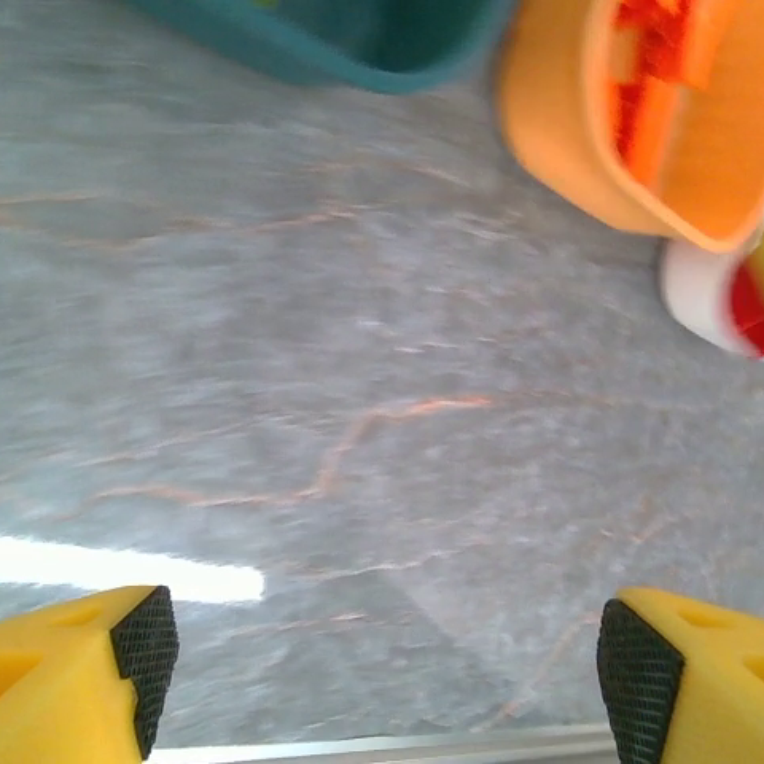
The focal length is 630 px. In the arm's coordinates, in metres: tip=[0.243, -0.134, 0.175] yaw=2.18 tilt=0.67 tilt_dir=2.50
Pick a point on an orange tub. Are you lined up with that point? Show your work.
Orange tub: pixel (710, 198)
Going straight down, the gripper lands at: (112, 392)
Error right in the image ≈ 0.309 m
Error up in the image ≈ 0.065 m
Image right, in the arm's axes = (cos(yaw), sin(yaw)) = (cos(2.18), sin(2.18)) = (-0.572, 0.820)
Image up, in the arm's axes = (-sin(yaw), cos(yaw)) = (-0.820, -0.572)
Move = error right × image right + error up × image up = 0.309 × (-0.572, 0.820) + 0.065 × (-0.820, -0.572) = (-0.230, 0.216) m
Goal = tip + move = (0.243, -0.134) + (-0.230, 0.216) = (0.013, 0.082) m
Distance to move = √((-0.230)² + 0.216²) = 0.316 m
Lined up (within 0.02 m)? 0.316 ≥ 0.02, so no
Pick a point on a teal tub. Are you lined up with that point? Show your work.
Teal tub: pixel (384, 46)
Going straight down, the gripper lands at: (112, 392)
Error right in the image ≈ 0.111 m
Error up in the image ≈ 0.122 m
Image right, in the arm's axes = (cos(yaw), sin(yaw)) = (cos(2.18), sin(2.18)) = (-0.572, 0.820)
Image up, in the arm's axes = (-sin(yaw), cos(yaw)) = (-0.820, -0.572)
Move = error right × image right + error up × image up = 0.111 × (-0.572, 0.820) + 0.122 × (-0.820, -0.572) = (-0.164, 0.021) m
Goal = tip + move = (0.243, -0.134) + (-0.164, 0.021) = (0.079, -0.113) m
Distance to move = √((-0.164)² + 0.021²) = 0.165 m
Lined up (within 0.02 m)? 0.165 ≥ 0.02, so no
